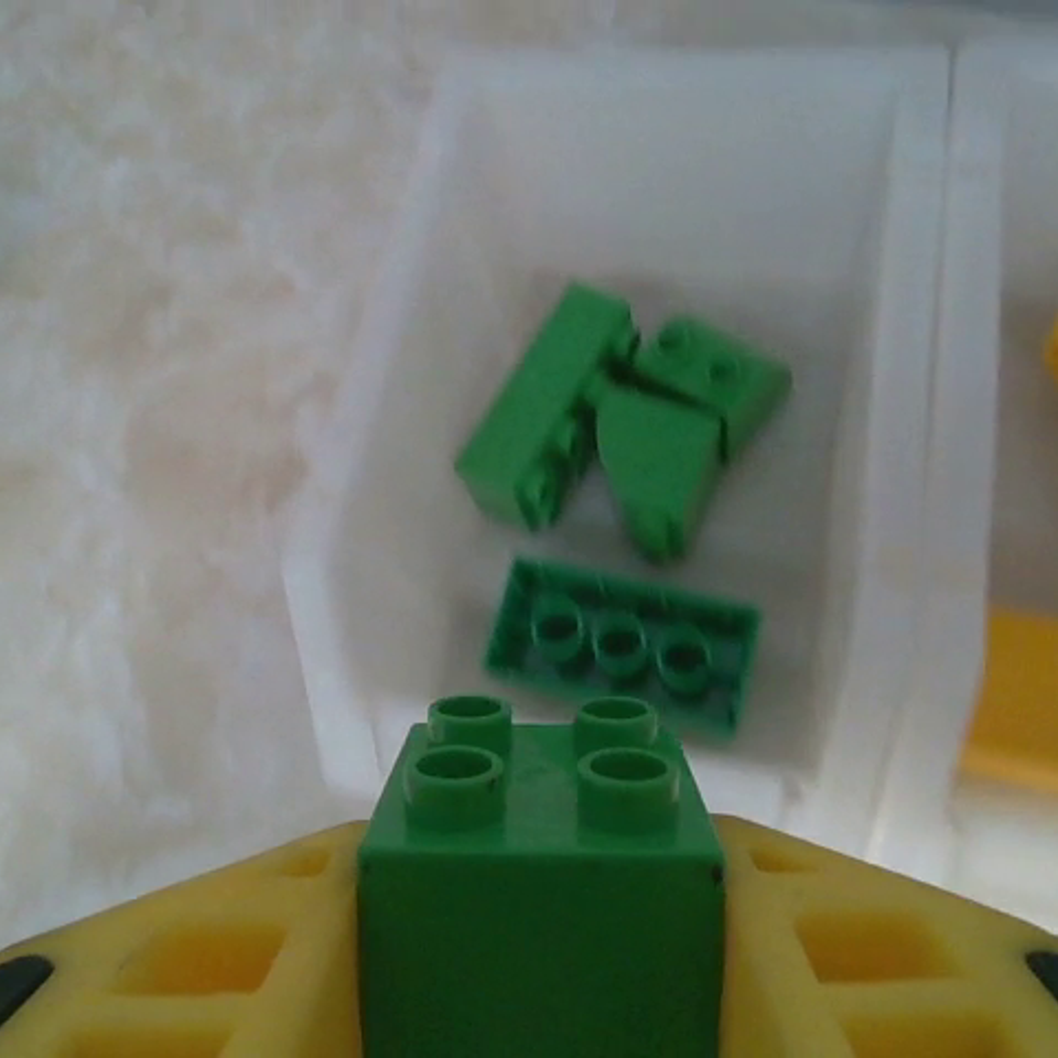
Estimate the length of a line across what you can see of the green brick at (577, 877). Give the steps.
Actual size ≈ 3.1 cm
Edge pixels: (360, 877), (724, 877)
Size in pixels = 724 − 360 = 364 px
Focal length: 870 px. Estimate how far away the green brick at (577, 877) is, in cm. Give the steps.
Distance from the camera = focal length × actual size ÷ size in pixels = 870 × 3.1 ÷ 364 = 7.4 cm
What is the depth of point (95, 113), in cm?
36.0
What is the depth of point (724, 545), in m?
0.239
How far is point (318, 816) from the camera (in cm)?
23.7
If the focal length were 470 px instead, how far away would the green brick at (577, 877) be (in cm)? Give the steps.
Distance from the camera = focal length × actual size ÷ size in pixels = 470 × 3.1 ÷ 364 = 4.0 cm
